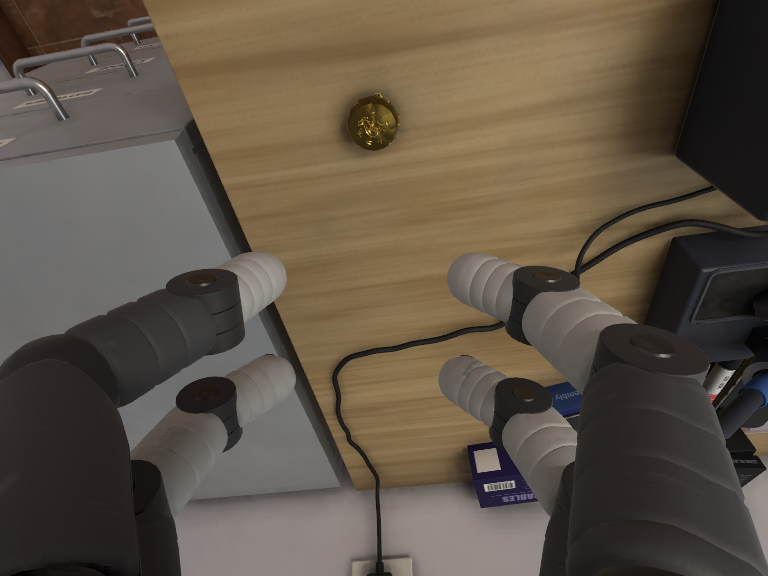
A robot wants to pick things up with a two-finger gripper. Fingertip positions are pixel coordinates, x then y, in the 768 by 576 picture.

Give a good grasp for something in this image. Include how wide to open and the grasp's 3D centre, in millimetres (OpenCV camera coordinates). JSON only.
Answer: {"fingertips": [[332, 118], [414, 120]], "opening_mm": 57, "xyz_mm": [-7, -116, 294]}

